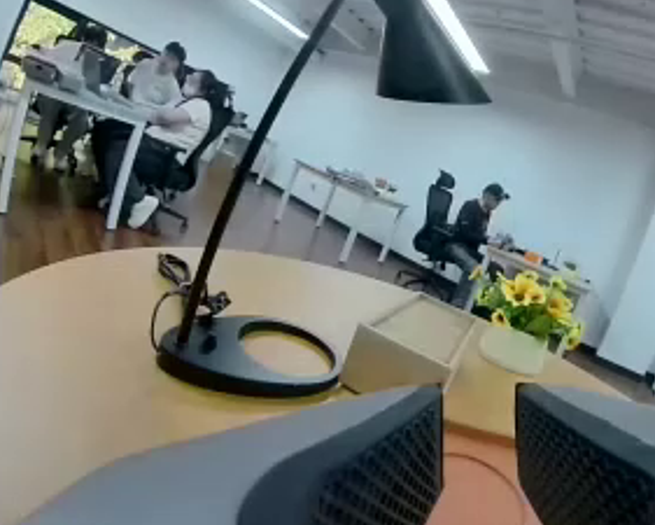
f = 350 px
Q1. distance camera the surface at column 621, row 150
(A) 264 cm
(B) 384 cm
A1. A

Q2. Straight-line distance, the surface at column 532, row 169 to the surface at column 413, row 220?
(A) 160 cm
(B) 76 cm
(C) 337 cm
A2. A

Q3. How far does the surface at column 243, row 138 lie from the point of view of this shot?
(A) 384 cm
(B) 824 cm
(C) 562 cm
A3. C

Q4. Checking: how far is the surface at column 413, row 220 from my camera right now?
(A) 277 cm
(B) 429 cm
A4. B

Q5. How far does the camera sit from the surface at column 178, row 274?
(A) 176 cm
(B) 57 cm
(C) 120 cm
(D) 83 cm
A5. B

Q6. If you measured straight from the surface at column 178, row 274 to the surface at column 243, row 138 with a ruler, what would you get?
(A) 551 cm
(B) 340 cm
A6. A

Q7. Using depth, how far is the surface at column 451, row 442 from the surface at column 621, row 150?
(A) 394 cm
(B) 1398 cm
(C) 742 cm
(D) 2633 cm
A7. A

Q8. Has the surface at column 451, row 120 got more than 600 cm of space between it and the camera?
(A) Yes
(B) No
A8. B

